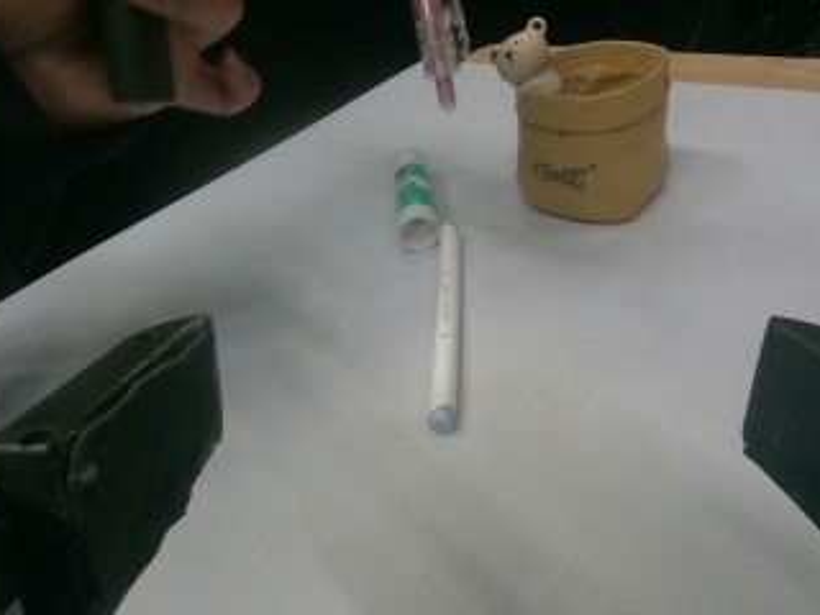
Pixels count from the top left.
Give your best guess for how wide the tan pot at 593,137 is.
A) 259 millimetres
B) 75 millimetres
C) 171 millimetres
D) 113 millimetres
B
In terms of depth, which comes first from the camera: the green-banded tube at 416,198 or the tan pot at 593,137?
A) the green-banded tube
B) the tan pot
B
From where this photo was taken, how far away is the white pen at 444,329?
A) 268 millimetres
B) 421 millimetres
A
